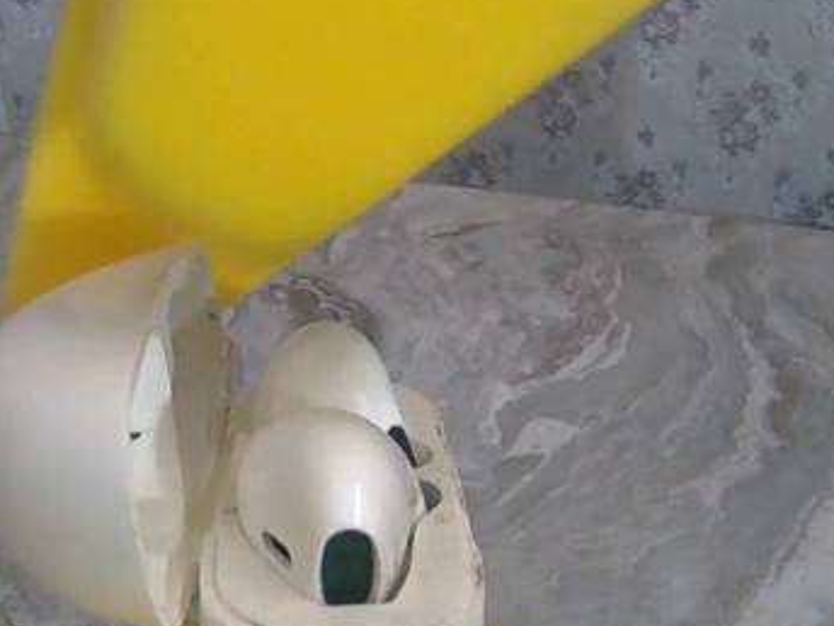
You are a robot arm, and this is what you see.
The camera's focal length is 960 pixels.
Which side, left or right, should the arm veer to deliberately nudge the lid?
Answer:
left
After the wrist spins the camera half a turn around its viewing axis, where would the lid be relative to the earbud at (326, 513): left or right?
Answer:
right
